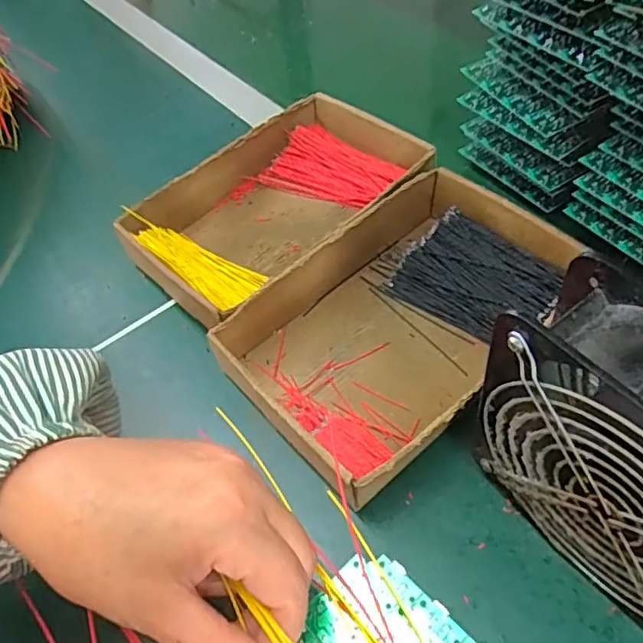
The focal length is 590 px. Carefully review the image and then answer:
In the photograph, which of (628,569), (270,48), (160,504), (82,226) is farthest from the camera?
(270,48)

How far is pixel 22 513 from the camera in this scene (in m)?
0.20

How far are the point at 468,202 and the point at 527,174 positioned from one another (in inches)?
2.52

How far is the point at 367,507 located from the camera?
0.35 metres

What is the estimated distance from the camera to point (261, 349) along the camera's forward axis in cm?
42.8

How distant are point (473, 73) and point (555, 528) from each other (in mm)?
359

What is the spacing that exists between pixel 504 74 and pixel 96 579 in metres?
0.47

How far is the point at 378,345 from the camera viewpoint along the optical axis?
419mm

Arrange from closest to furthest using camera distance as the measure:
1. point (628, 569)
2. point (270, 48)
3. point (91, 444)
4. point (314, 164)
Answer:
point (91, 444), point (628, 569), point (314, 164), point (270, 48)

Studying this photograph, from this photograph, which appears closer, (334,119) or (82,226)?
(334,119)

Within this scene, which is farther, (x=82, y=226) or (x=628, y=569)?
(x=82, y=226)

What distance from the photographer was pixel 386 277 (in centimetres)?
45.4

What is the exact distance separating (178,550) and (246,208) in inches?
14.62

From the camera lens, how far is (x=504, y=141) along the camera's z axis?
49.5 cm

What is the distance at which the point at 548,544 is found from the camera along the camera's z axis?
1.068 feet

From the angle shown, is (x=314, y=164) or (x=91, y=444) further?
(x=314, y=164)

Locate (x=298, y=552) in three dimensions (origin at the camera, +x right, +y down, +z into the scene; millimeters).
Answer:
(-9, 88, 224)

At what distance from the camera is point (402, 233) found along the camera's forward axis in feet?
1.56

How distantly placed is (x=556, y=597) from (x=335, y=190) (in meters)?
0.35

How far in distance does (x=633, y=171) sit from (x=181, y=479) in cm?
37.5

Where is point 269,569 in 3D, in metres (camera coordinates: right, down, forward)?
(-0.018, 0.087, 0.206)

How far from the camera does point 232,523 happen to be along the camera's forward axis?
20.1 centimetres

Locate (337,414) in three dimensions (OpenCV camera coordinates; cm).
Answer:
(1.0, 6.1, 38.4)
